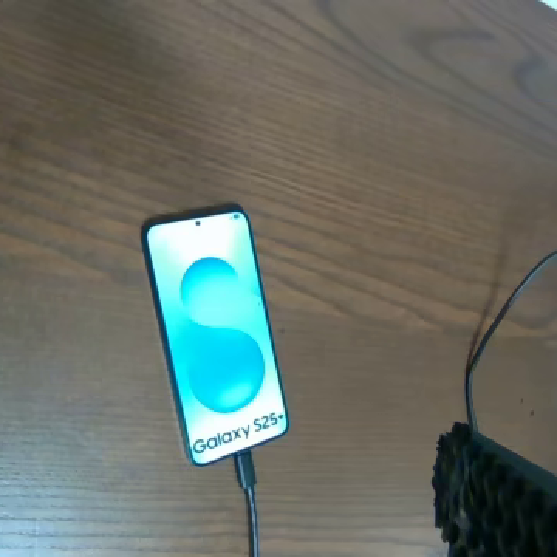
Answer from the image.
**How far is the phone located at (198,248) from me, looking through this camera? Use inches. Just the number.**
12.7

